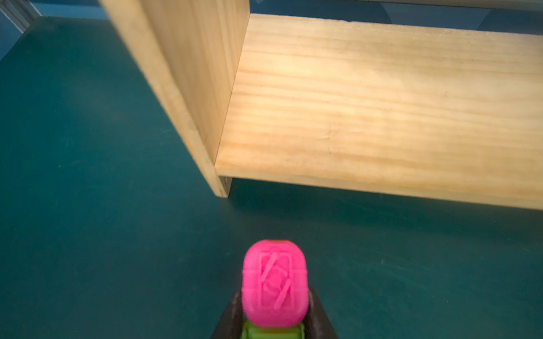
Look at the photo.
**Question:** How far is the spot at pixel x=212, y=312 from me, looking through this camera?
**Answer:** 6.4 in

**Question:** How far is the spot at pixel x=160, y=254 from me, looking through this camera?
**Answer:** 7.2 in

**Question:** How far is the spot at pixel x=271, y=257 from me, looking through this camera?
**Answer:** 2.7 in

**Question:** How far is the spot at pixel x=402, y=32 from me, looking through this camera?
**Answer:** 9.5 in

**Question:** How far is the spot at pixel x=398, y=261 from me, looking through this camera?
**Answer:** 7.3 in

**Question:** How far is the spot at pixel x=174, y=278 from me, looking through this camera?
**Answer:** 6.8 in

